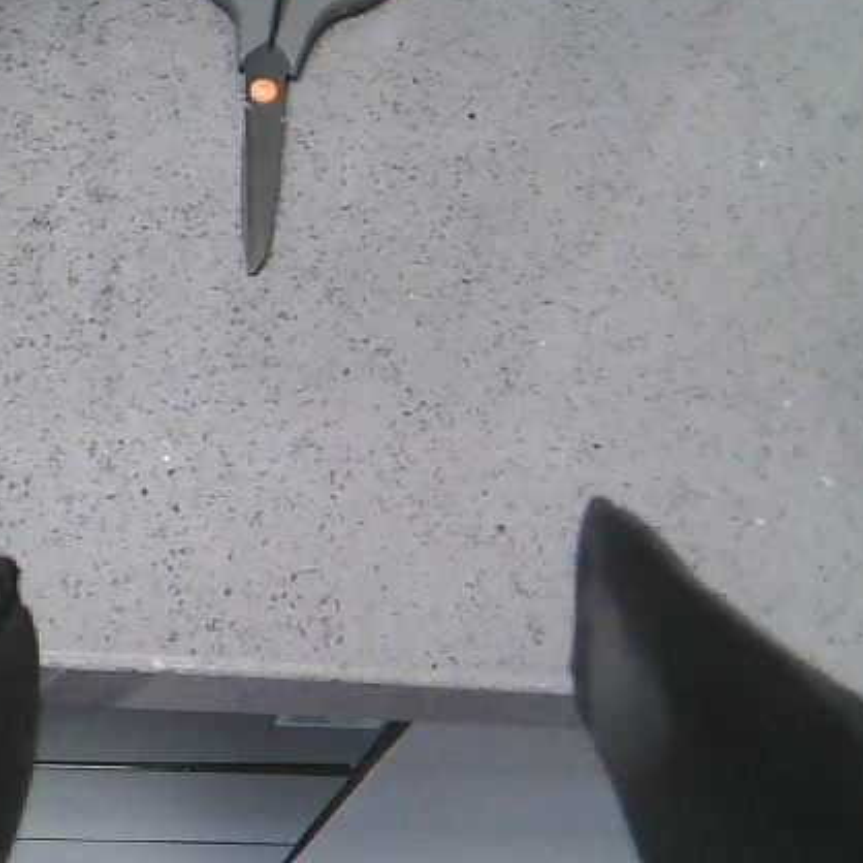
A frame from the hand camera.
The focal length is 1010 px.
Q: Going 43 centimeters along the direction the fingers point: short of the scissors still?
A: No.
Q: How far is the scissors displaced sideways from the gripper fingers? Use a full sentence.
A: The left/right displacement of the scissors relative to the tool tip is 0.9 centimeters to the left.
